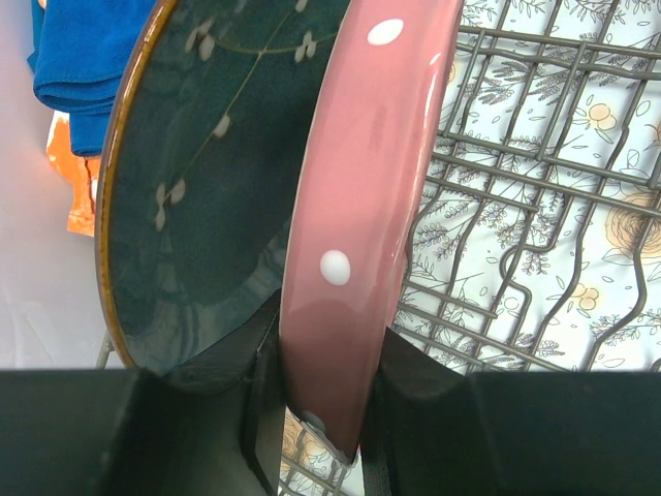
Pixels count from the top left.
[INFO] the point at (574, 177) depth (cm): 24.0
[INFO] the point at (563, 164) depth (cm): 23.7
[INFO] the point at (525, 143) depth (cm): 25.1
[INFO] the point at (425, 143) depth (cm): 8.0
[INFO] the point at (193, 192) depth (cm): 13.3
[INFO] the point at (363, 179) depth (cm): 8.1
